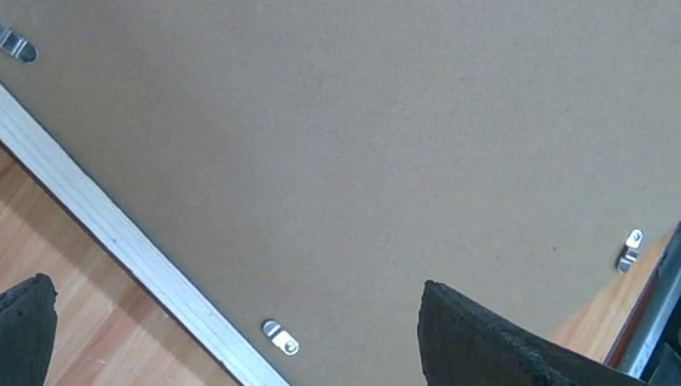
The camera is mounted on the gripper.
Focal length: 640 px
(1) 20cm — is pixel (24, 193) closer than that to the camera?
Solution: No.
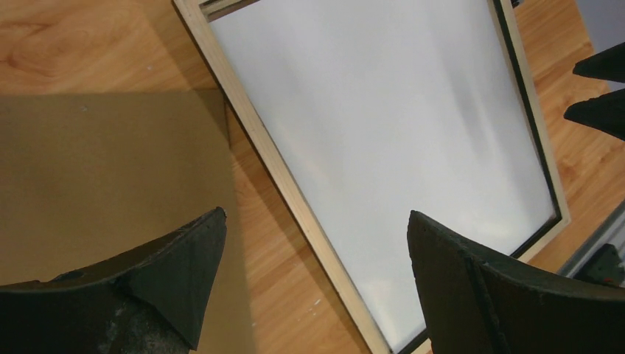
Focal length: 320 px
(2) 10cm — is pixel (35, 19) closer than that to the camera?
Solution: No.
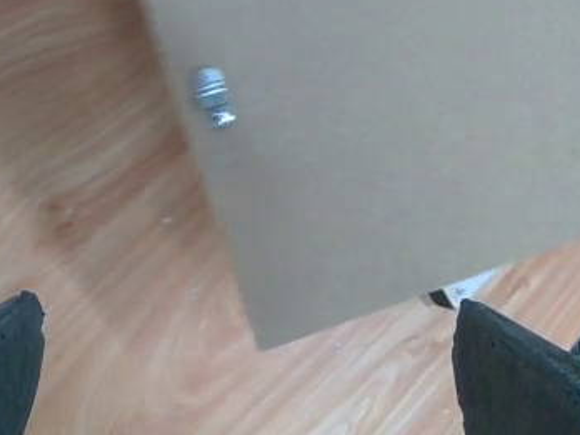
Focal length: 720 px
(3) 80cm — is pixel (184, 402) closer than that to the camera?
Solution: Yes.
